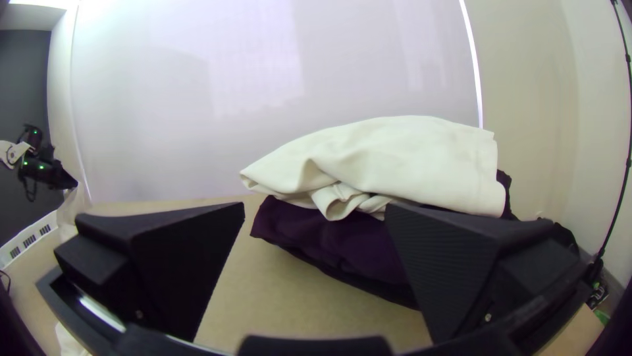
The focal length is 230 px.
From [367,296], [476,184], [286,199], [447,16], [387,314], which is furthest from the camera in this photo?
[447,16]

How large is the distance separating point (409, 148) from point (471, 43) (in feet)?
2.30

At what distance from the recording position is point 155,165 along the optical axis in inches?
27.51

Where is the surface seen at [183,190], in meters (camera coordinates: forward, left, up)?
(0.715, 0.486, -0.142)

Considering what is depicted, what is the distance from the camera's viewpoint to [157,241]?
48 millimetres

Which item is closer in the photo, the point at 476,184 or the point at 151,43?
the point at 476,184

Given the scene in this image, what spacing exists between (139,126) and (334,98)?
0.73 m

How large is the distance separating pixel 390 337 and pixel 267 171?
0.771 feet

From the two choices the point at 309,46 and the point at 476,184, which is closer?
the point at 476,184

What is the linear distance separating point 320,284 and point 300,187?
0.411ft

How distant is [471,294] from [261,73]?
672 millimetres

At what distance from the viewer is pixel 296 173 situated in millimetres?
237

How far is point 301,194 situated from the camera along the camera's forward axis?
24.9 cm

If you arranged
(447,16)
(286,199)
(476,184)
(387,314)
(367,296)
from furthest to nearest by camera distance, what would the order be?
1. (447,16)
2. (286,199)
3. (367,296)
4. (387,314)
5. (476,184)

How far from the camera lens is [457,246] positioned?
51 millimetres

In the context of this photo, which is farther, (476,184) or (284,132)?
(284,132)

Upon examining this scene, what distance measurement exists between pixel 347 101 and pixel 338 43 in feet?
0.57

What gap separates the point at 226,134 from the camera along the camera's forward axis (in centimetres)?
66.8

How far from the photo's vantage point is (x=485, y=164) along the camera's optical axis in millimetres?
159

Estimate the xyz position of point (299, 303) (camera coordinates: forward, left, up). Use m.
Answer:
(0.211, 0.020, -0.170)

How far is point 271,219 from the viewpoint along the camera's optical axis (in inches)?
10.80

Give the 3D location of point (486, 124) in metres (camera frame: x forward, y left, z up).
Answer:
(0.642, -0.612, 0.097)

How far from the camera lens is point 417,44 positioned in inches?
23.42
